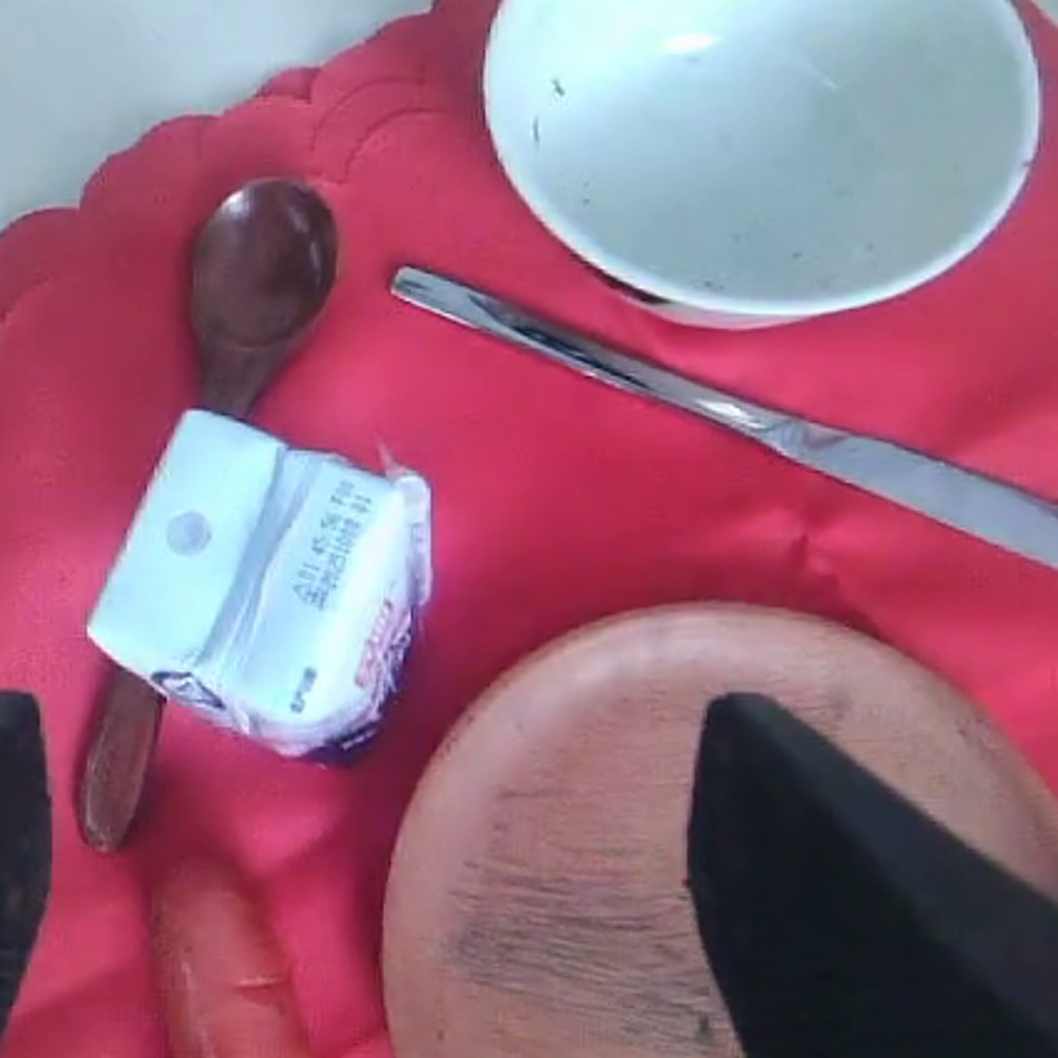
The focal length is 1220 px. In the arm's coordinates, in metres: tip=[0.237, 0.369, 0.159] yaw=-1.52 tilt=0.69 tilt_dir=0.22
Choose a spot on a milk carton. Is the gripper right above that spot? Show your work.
Milk carton: at (272, 591)
Going straight down, the gripper lands at: (457, 822)
Offset right in the picture ~ -0.026 m
Offset up in the picture ~ 0.034 m
Picture right, in the arm's axes = (cos(yaw), sin(yaw)) = (cos(-1.52), sin(-1.52)) = (0.051, -0.999)
Picture up, in the arm's axes = (-sin(yaw), cos(yaw)) = (0.999, 0.051)
Move = offset right * picture right + offset up * picture up = -0.026 * (0.051, -0.999) + 0.034 * (0.999, 0.051) = (0.033, 0.028) m
Target = tip + move = (0.237, 0.369) + (0.033, 0.028) = (0.270, 0.397) m
Distance to move = sqrt(0.033**2 + 0.028**2) = 0.043 m
Lined up (within 0.02 m)? 0.043 >= 0.02, so no
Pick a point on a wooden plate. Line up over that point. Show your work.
Wooden plate: at (596, 850)
Going straight down, the gripper lands at: (457, 822)
Offset right in the picture ~ 0.031 m
Offset up in the picture ~ -0.006 m
Picture right, in the arm's axes = (cos(yaw), sin(yaw)) = (cos(-1.52), sin(-1.52)) = (0.051, -0.999)
Picture up, in the arm's axes = (-sin(yaw), cos(yaw)) = (0.999, 0.051)
Move = offset right * picture right + offset up * picture up = 0.031 * (0.051, -0.999) + (-0.006) * (0.999, 0.051) = (-0.004, -0.031) m
Target = tip + move = (0.237, 0.369) + (-0.004, -0.031) = (0.233, 0.338) m
Distance to move = sqrt((-0.004)**2 + (-0.031)**2) = 0.031 m
Lined up before the move (within 0.02 m)? 0.031 >= 0.02, so no
